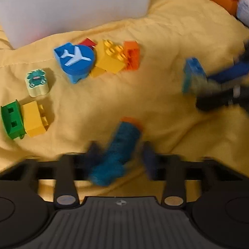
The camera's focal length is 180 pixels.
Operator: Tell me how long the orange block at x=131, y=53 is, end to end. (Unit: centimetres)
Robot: Approximately 3 centimetres
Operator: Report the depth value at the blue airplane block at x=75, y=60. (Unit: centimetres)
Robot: Approximately 18 centimetres
